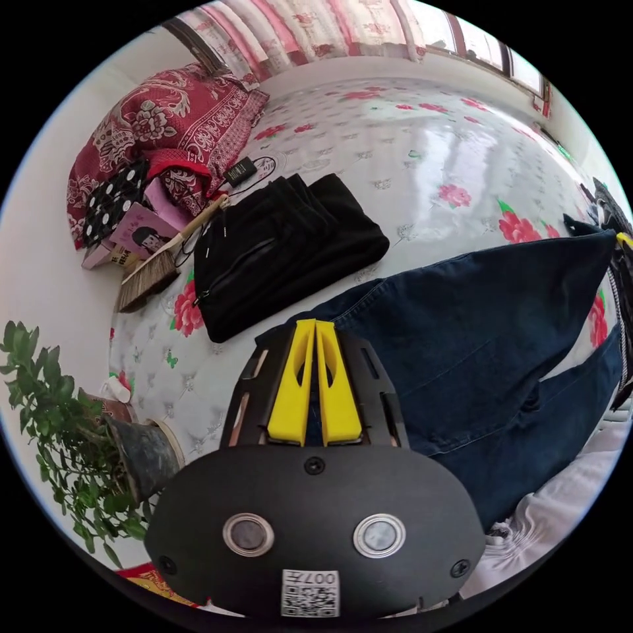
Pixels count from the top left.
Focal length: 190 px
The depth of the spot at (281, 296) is 12.3 inches.
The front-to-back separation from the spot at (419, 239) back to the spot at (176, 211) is 5.4 inches.
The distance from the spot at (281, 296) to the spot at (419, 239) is 10.9 inches.
